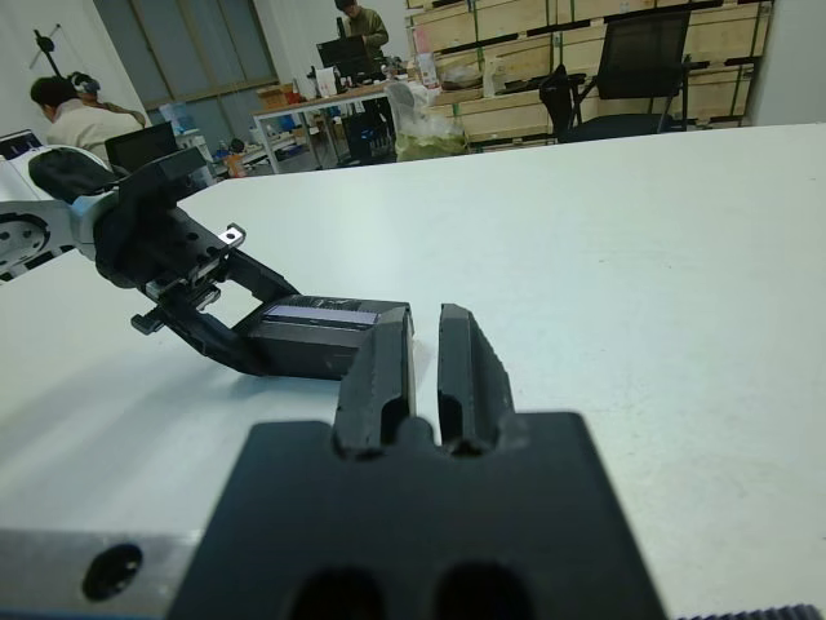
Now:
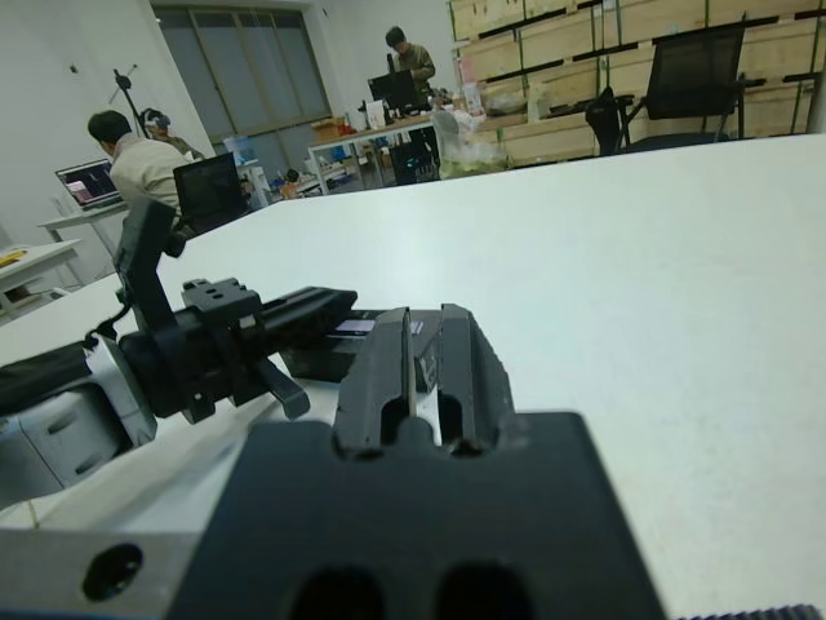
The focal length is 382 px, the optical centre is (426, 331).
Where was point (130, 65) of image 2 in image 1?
[53, 24]
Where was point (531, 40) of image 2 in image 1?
[485, 12]
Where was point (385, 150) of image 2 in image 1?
[337, 120]
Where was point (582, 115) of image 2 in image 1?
[536, 93]
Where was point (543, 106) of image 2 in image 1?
[499, 81]
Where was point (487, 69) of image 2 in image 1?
[441, 39]
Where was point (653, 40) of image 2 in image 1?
[605, 19]
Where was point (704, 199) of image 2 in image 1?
[648, 188]
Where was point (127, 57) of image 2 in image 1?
[48, 16]
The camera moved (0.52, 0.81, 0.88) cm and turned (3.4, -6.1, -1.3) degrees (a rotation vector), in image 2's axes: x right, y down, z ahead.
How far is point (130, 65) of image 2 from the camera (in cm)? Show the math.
Same point in image 1: (53, 24)
Lens distortion: too large to triangulate
Estimated depth ≈ 309.9 cm
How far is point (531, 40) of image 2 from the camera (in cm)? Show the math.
Same point in image 1: (485, 12)
Lens distortion: small
Corrected for the turn = (485, 12) rotated by (-3.4, 6.1, 1.3) degrees = (531, 44)
Disparity in y = 44 - 40 = 4 px, too small to triangulate
Estimated depth ≈ 236.6 cm
